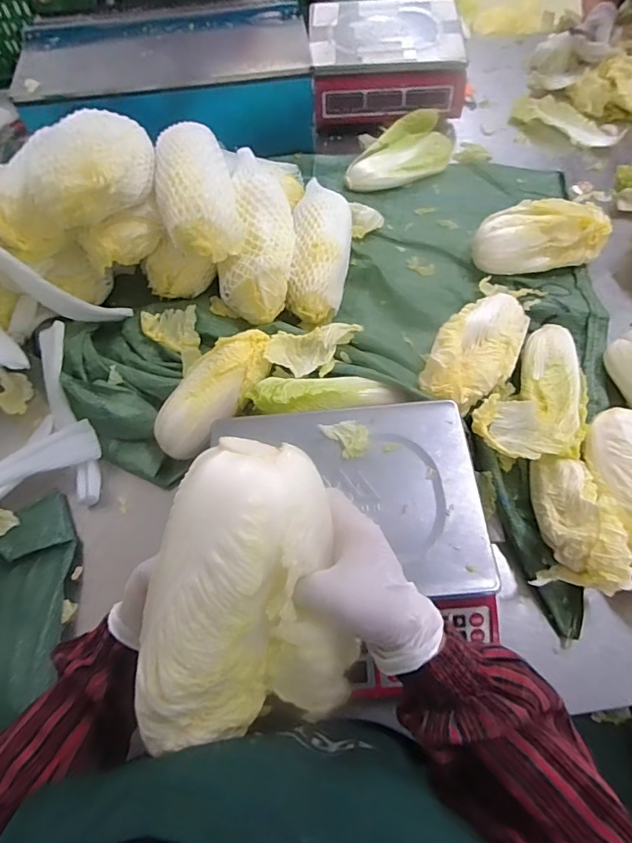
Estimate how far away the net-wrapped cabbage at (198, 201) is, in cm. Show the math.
Opposite edges: (179, 123), (213, 264)
Physical span ≈ 20.1 cm
Apparent span = √((213 − 179)² + (264 − 123)²) = 145 px
Focal length ≈ 470 px
Distance from the camera = focal length × physical span / apparent span = 470 × 20.1 / 145 = 65.2 cm
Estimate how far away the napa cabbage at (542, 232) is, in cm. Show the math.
Opposite edges: (472, 243), (612, 229)
Physical span ≈ 22.7 cm
Apparent span = √((612 − 472)² + (243 − 229)²) = 141 px
Distance from the camera = focal length × physical span / apparent span = 470 × 22.7 / 141 = 75.7 cm
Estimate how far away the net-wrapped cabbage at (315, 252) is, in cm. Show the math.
Opposite edges: (316, 180), (306, 324)
Physical span ≈ 22.6 cm
Apparent span = √((316 − 306)² + (324 − 180)²) = 144 px
Distance from the camera = focal length × physical span / apparent span = 470 × 22.6 / 144 = 73.8 cm
